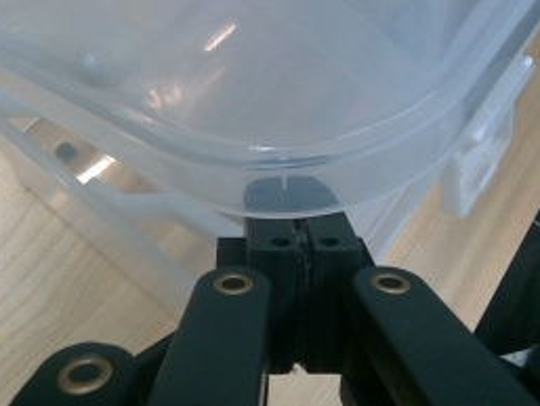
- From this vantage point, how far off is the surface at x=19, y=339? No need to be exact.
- Roughly 8 in from the viewpoint.
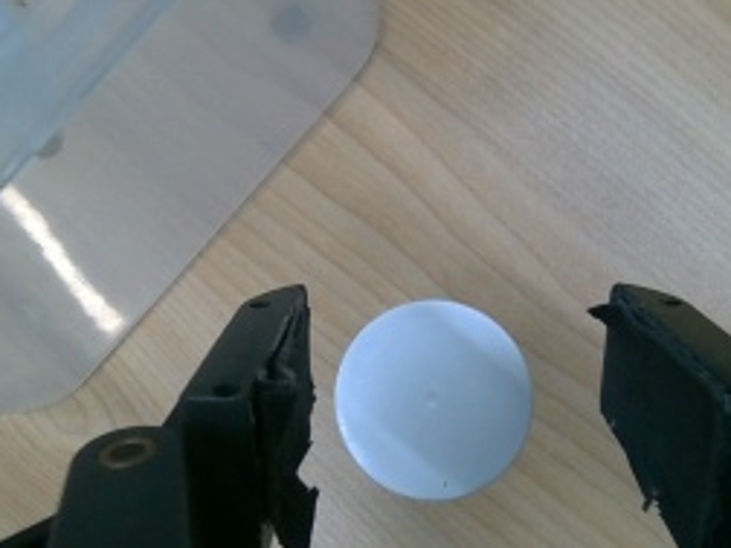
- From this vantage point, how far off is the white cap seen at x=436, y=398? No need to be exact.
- Roughly 5 in from the viewpoint.
